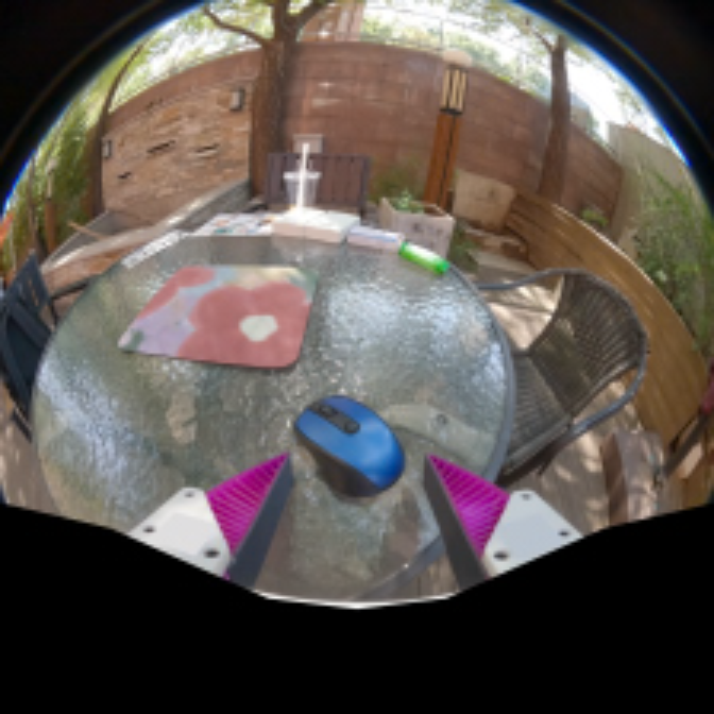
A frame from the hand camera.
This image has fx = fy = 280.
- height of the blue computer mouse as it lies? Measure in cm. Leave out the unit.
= 3
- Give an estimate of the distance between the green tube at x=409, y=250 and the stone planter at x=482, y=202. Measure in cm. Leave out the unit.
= 332
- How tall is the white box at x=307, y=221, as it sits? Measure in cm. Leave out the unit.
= 3
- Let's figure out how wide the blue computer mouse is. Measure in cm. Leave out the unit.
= 6
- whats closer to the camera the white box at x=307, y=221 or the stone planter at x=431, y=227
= white box
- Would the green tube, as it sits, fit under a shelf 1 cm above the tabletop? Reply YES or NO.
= NO.
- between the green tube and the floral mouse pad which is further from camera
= green tube
